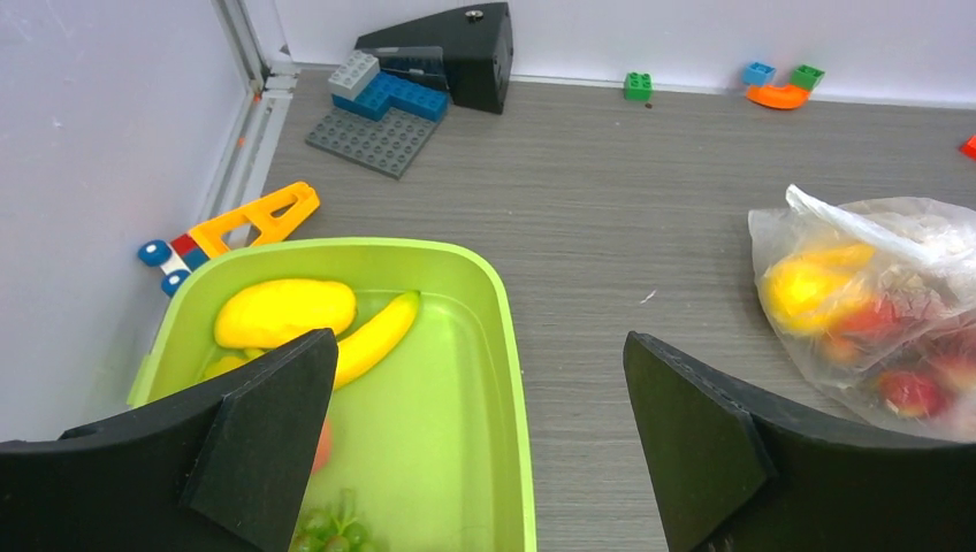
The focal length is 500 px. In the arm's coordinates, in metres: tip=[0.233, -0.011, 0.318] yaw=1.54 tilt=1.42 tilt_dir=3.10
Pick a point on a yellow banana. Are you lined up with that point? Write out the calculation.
Yellow banana: pixel (367, 345)
Spot straight below the gripper: (462, 490)
Error right in the picture ~ -0.087 m
Error up in the picture ~ 0.115 m
Picture right, in the arm's axes = (cos(yaw), sin(yaw)) = (cos(1.54), sin(1.54)) = (0.031, 1.000)
Picture up, in the arm's axes = (-sin(yaw), cos(yaw)) = (-1.000, 0.031)
Move = error right * picture right + error up * picture up = -0.087 * (0.031, 1.000) + 0.115 * (-1.000, 0.031) = (-0.118, -0.083) m
Target = tip + move = (0.233, -0.011) + (-0.118, -0.083) = (0.115, -0.094) m
Length of the move = sqrt((-0.118)**2 + (-0.083)**2) = 0.144 m
Lined up (within 0.02 m)? 0.144 >= 0.02, so no
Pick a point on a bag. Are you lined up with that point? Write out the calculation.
Bag: pixel (866, 263)
Spot straight below the gripper: (462, 490)
Error right in the picture ~ 0.334 m
Error up in the picture ~ 0.162 m
Picture right, in the arm's axes = (cos(yaw), sin(yaw)) = (cos(1.54), sin(1.54)) = (0.031, 1.000)
Picture up, in the arm's axes = (-sin(yaw), cos(yaw)) = (-1.000, 0.031)
Move = error right * picture right + error up * picture up = 0.334 * (0.031, 1.000) + 0.162 * (-1.000, 0.031) = (-0.152, 0.339) m
Target = tip + move = (0.233, -0.011) + (-0.152, 0.339) = (0.081, 0.328) m
Length of the move = sqrt((-0.152)**2 + 0.339**2) = 0.372 m
Lined up (within 0.02 m)? 0.372 >= 0.02, so no
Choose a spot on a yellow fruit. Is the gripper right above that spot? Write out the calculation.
Yellow fruit: pixel (275, 309)
Spot straight below the gripper: (462, 490)
Error right in the picture ~ -0.165 m
Error up in the picture ~ 0.138 m
Picture right, in the arm's axes = (cos(yaw), sin(yaw)) = (cos(1.54), sin(1.54)) = (0.031, 1.000)
Picture up, in the arm's axes = (-sin(yaw), cos(yaw)) = (-1.000, 0.031)
Move = error right * picture right + error up * picture up = -0.165 * (0.031, 1.000) + 0.138 * (-1.000, 0.031) = (-0.143, -0.161) m
Target = tip + move = (0.233, -0.011) + (-0.143, -0.161) = (0.090, -0.172) m
Length of the move = sqrt((-0.143)**2 + (-0.161)**2) = 0.215 m
Lined up (within 0.02 m)? 0.215 >= 0.02, so no
